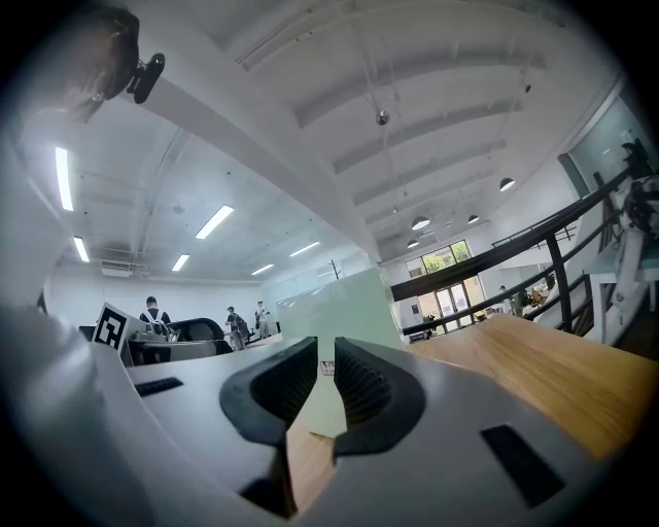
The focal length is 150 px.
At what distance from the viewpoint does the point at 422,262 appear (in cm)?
717.2

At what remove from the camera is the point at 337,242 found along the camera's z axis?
6.227 meters

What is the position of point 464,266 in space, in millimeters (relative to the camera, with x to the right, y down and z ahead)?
(665, 21, 614)

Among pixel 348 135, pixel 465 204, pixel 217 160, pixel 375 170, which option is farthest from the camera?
pixel 465 204

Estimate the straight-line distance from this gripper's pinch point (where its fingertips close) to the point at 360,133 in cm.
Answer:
366.2

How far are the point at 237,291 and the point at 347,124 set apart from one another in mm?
7360

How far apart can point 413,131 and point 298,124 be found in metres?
2.557

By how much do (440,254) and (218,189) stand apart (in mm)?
9047

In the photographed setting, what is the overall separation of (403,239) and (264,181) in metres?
7.087

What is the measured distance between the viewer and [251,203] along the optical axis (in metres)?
3.611

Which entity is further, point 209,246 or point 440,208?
point 440,208

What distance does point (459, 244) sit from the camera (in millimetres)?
6421

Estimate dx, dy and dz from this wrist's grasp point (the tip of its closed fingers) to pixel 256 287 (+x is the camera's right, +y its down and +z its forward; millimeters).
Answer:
(-3590, 1261, 7348)

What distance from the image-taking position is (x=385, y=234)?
7.338 meters

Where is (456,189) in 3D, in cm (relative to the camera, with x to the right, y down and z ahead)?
(491.8, -275.2, 464.3)

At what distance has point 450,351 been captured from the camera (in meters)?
0.413

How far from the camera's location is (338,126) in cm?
232.1

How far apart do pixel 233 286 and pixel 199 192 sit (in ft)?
16.191

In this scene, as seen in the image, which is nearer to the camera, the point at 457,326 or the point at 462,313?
the point at 462,313

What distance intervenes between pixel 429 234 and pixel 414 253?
4.005 ft

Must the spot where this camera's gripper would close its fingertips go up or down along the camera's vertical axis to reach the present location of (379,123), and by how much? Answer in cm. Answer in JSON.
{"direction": "up", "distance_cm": 187.1}

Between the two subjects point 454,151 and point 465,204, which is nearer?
point 454,151

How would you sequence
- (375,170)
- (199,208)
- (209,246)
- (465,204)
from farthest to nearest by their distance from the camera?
(465,204) → (209,246) → (375,170) → (199,208)

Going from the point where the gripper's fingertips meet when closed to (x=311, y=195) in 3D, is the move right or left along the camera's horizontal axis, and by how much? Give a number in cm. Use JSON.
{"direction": "left", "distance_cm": 18.2}

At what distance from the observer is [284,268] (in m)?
7.002

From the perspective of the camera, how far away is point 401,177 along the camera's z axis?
13.357 ft

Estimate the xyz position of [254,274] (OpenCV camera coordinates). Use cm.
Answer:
(-327.5, 56.1, 660.9)
